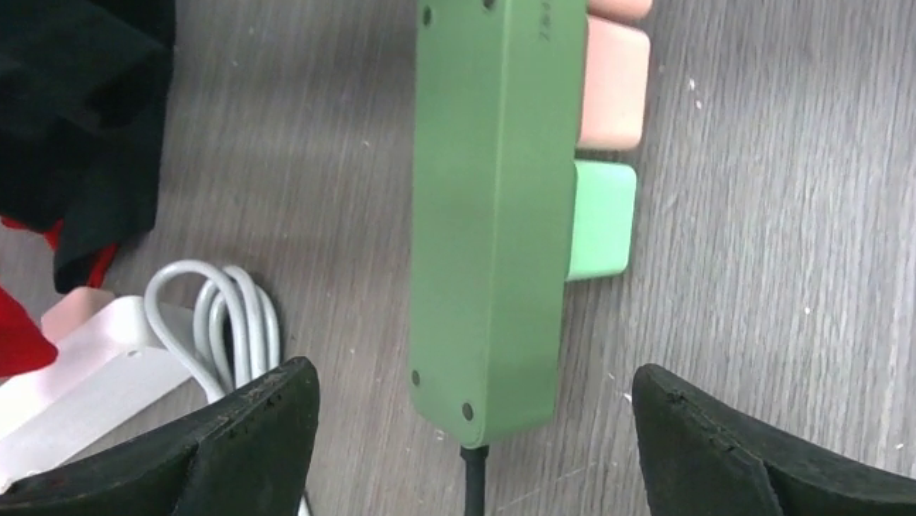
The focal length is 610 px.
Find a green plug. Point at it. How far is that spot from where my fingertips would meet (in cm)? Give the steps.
Where the fingertips would meet: at (474, 377), depth ≈ 14.9 cm
Green plug: at (602, 218), depth ≈ 20.8 cm
Forward = object depth - fingertip depth = 20.8 - 14.9 = 5.9 cm
Right of the fingertips ≈ 4.3 cm
Down from the fingertips ≈ -4.7 cm
Total distance = √(forward² + right² + down²) = √(5.9² + 4.3² + (-4.7)²) = 8.7 cm
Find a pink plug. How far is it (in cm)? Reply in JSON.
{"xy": [615, 86], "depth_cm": 19.6}
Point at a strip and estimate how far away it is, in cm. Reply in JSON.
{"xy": [494, 201], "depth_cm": 16.2}
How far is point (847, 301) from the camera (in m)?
0.215
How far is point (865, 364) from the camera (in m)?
0.210
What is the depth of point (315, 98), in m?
0.333
